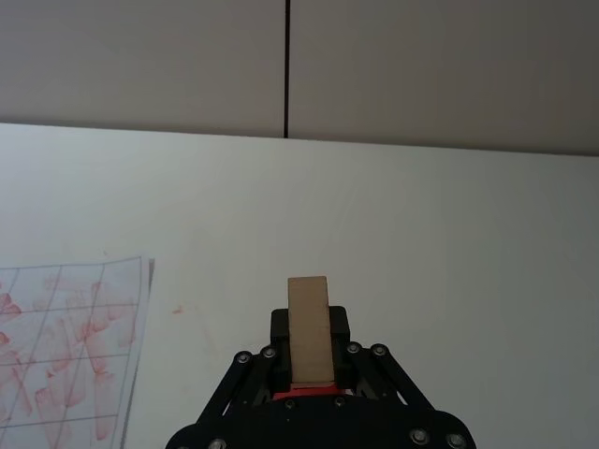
the spot at pixel (401, 281) vs the spot at pixel (472, 195), which is further away
Answer:
The spot at pixel (472, 195).
From this vantage point, how far off is the spot at pixel (88, 153)?
Answer:
~35.5cm.
Can you tell how far the spot at pixel (175, 113) is from the camera?
Answer:
~41.3cm.
Of the spot at pixel (483, 411) and the spot at pixel (488, 178), which sits deeper in the scene?
Answer:
The spot at pixel (488, 178).
Is the spot at pixel (475, 423) more distant from the camera than 50cm?
Answer:
No.
